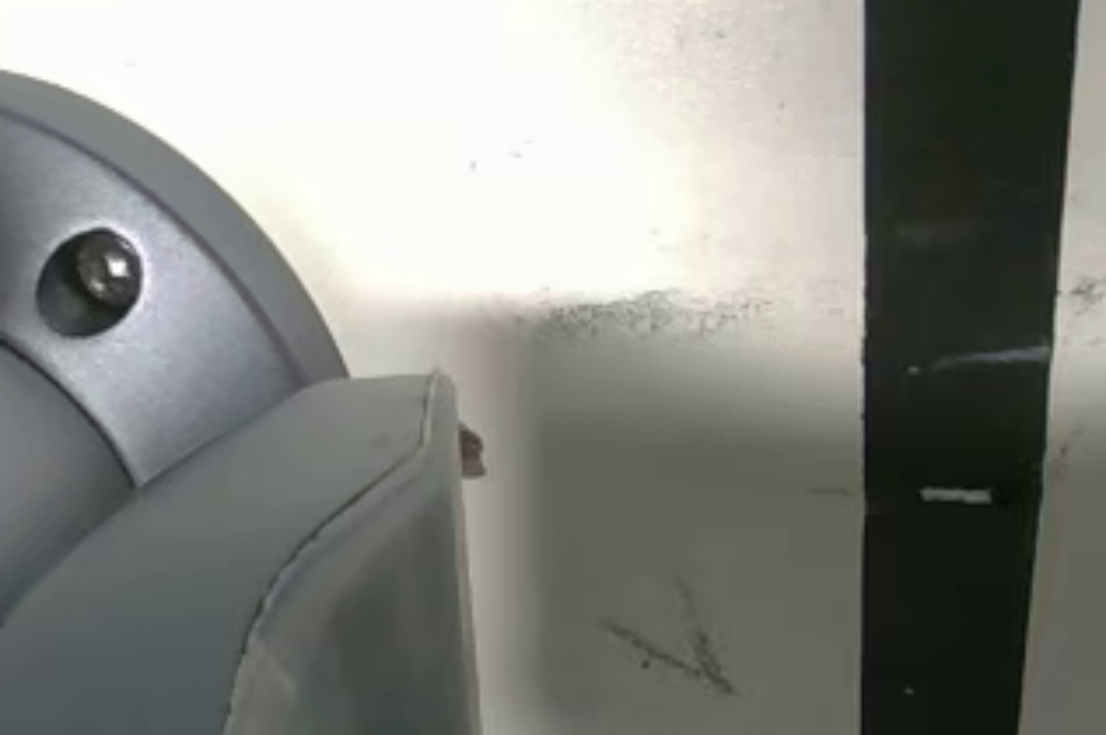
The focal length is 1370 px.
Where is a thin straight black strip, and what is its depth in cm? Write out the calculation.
Position in the image: (960, 306)
Edge pixels: (866, 292), (1054, 307)
Size in the image = √((1054 - 866)² + (307 - 292)²) = 189 px
Real size ≈ 2.0 cm
Depth = focal length × real size / size in the image = 1370 × 2.0 / 189 = 14.5 cm
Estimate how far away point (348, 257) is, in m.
0.169
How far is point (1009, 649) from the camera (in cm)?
17.1
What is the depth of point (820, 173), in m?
0.147
